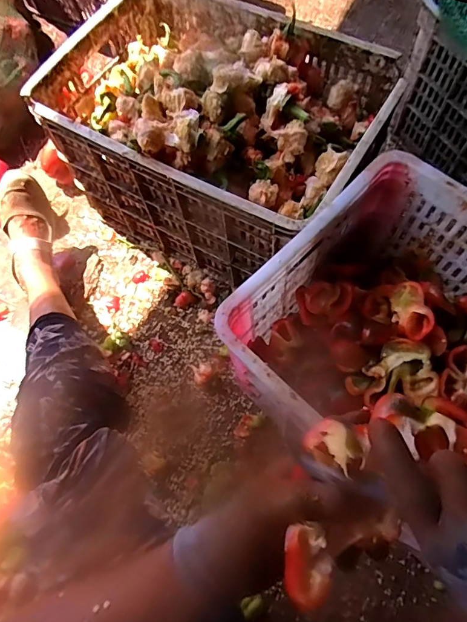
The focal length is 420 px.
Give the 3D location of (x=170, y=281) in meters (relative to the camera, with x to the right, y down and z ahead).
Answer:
(-0.126, -0.058, 0.831)

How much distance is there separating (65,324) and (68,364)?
10.2 cm

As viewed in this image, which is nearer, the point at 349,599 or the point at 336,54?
the point at 349,599

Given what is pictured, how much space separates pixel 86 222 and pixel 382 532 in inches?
33.09

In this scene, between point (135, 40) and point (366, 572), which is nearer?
point (366, 572)

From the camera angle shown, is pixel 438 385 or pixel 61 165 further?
pixel 61 165

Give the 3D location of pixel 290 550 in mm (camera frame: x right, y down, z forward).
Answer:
(36, 153, 263)

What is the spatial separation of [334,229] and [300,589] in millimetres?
448

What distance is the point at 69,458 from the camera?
0.42m

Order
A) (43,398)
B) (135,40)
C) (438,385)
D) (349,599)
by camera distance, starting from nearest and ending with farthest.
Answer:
(43,398) → (438,385) → (349,599) → (135,40)

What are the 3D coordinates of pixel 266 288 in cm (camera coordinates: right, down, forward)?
(4.2, -2.8, 53.0)

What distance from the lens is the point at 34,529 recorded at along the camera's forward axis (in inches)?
15.85

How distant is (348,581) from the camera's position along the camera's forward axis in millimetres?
630

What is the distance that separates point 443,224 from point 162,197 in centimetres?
42.7

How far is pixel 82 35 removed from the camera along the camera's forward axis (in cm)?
71.2

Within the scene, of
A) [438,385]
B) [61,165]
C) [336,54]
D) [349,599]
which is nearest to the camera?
[438,385]

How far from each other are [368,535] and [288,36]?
2.336 ft

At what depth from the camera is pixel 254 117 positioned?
632 mm

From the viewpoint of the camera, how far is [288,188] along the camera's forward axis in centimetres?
63.9

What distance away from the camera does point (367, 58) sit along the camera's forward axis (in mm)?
662

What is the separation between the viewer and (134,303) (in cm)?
84.0

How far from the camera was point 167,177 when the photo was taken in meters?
0.58

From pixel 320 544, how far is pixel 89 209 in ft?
2.87
